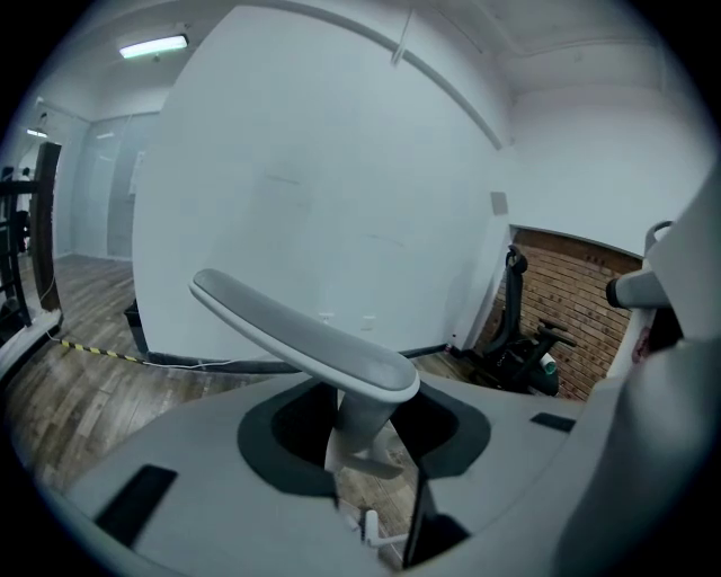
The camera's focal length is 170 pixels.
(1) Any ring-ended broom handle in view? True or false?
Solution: false
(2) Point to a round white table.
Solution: can't see any round white table
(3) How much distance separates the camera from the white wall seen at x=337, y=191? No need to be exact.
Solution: roughly 0.7 metres
